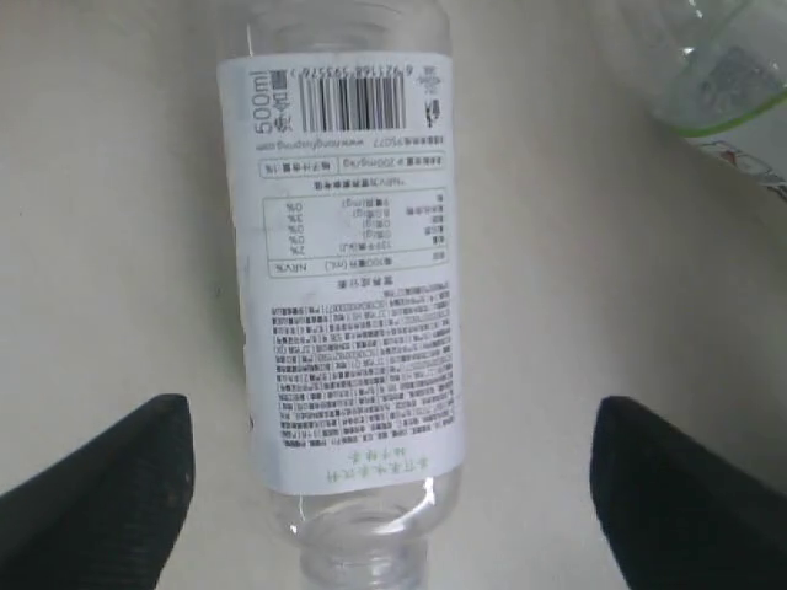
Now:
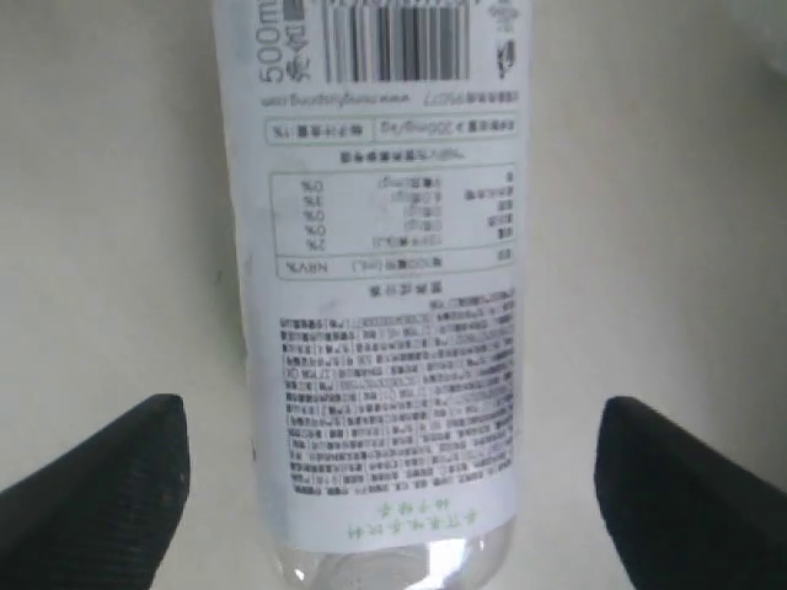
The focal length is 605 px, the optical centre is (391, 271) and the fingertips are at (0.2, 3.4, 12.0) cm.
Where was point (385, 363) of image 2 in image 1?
[351, 339]
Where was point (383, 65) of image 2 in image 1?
[343, 119]
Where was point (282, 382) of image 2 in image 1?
[273, 358]
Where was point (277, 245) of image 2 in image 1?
[268, 252]
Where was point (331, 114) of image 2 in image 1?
[307, 155]
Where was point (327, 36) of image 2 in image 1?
[303, 99]
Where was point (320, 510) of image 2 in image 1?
[305, 459]
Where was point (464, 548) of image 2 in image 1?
[419, 490]
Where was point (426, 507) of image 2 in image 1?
[387, 454]
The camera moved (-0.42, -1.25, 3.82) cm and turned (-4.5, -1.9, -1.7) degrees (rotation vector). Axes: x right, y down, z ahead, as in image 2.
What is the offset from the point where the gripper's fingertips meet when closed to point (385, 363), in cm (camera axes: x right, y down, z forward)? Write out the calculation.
In image 1: (351, 339)
Lens distortion: small
Corrected for the turn = (351, 339) rotated by (4.5, 1.9, 1.7) degrees = (370, 290)
Shift in y = 290 − 363 = -73 px
Pixels from centre = 290 − 271 = 19 px
Depth = (focal length × move down − pixels from centre × move ahead) ÷ shift = (605 × (-1.25) − 19 × 3.82) ÷ (-73) = (-756.25 − 72.58) ÷ (-73) = -828.83 ÷ (-73) = 11.4 cm
Right of the camera = (x − centre x) × depth ÷ focal length = (385 − 391) × 11.4 ÷ 605 = -0.1 cm
Down from the camera = (y − centre y) × depth ÷ focal length = (363 − 271) × 11.4 ÷ 605 = 1.7 cm
Offset = (right, down, depth) − fingertips = (-0.1, 1.7, 11.4) − (0.2, 3.4, 12.0) = (-0.3, -1.7, -0.6) cm
Between the fingers? maybe
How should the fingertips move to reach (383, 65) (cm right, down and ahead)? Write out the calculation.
In image 1: (343, 119)
Lens distortion: small
Corrected for the turn = (343, 119) rotated by (4.5, 1.9, 1.7) degrees = (368, 67)
Shift in x = 368 − 383 = -15 px
Pixels from centre = 368 − 391 = -23 px
Depth = (focal length × move right − pixels from centre × move ahead) ÷ shift = (605 × (-0.42) − (-23) × 3.82) ÷ (-15) = (-254.1 − (-87.86)) ÷ (-15) = -166.24 ÷ (-15) = 11.1 cm
Right of the camera = (x − centre x) × depth ÷ focal length = (383 − 391) × 11.1 ÷ 605 = -0.1 cm
Down from the camera = (y − centre y) × depth ÷ focal length = (65 − 271) × 11.1 ÷ 605 = -3.8 cm
Offset = (right, down, depth) − fingertips = (-0.1, -3.8, 11.1) − (0.2, 3.4, 12.0) = (-0.3, -7.2, -0.9) cm
Between the fingers? no
